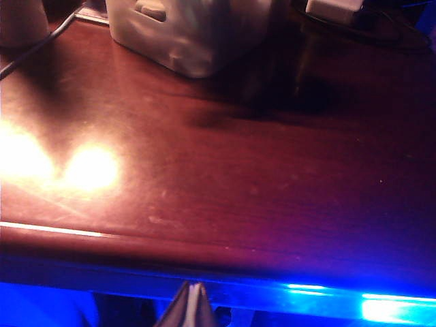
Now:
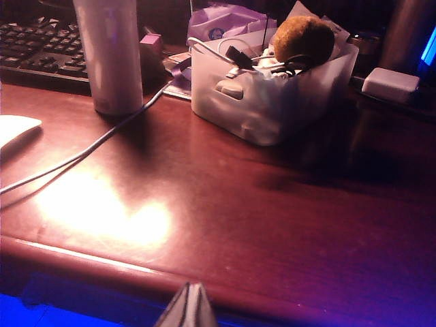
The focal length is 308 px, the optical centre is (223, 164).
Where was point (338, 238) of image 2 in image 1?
[271, 174]
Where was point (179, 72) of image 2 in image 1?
out of view
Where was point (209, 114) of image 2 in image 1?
[131, 42]
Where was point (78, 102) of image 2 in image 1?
out of view
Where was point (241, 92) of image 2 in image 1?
[164, 12]
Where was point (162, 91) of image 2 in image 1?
[74, 15]
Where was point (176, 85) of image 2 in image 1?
[91, 7]
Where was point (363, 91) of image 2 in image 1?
[307, 12]
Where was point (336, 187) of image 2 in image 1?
[273, 120]
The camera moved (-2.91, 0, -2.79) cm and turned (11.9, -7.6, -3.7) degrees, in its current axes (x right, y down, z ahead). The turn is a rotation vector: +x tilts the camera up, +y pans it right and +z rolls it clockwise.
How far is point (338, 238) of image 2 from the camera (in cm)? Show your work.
In image 1: (271, 174)
Lens distortion: small
Without the rotation = (271, 174) rotated by (-11.9, 7.6, 3.7) degrees = (313, 246)
Shift in x = 313 - 338 = -25 px
Pixels from centre = 313 - 223 = 90 px
Depth = (focal length * move right - pixels from centre * move ahead) / shift = (308 * (-2.91) - 90 * (-2.79)) / (-25) = (-896.28 - (-251.1)) / (-25) = -645.18 / (-25) = 25.8 cm
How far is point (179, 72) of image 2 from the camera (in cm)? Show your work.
In image 1: out of view, so can't triangulate
Depth ≈ 50.1 cm
